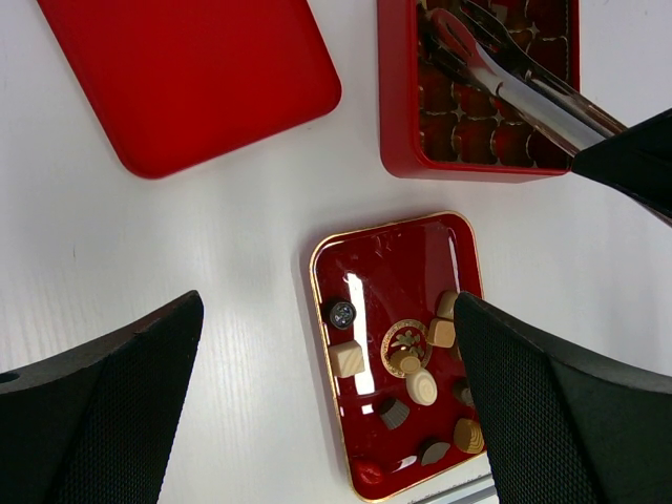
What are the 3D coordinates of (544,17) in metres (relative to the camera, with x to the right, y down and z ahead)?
(0.196, -0.224, 0.385)

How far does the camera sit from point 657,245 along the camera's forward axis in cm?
52.1

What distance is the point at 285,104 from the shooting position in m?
0.339

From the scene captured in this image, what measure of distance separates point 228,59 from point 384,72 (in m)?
0.133

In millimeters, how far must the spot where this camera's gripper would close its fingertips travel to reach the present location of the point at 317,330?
213

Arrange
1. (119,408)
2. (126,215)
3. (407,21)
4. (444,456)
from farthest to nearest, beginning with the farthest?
(444,456) → (407,21) → (126,215) → (119,408)

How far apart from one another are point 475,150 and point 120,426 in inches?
13.69

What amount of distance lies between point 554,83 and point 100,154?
0.317 metres

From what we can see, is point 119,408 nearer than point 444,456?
Yes

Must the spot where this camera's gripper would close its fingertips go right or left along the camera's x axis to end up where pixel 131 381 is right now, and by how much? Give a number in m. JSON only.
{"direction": "left", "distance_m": 0.045}

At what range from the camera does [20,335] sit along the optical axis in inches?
10.89

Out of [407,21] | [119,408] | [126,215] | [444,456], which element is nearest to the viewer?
[119,408]

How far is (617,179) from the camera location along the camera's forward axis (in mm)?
238

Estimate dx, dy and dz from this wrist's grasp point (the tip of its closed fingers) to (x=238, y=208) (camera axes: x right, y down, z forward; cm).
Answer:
(-7.5, -5.5, 18.1)

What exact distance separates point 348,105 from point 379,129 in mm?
36

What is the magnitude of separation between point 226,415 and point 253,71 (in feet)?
0.907

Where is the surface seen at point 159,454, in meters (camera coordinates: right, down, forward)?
(-0.049, 0.055, 0.113)

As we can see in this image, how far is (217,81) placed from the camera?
0.320 m

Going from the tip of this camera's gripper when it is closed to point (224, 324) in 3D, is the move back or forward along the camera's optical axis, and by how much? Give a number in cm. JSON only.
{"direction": "forward", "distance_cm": 17.8}

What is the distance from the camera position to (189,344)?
137 mm

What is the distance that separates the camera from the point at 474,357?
0.429ft

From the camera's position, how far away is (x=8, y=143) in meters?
0.273

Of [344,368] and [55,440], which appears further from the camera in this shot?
[344,368]

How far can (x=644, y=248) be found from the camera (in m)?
0.512

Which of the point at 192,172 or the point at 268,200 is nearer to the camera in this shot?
the point at 192,172

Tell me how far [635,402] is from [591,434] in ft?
0.047

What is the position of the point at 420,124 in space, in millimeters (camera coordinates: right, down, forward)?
(71, -110, 350)
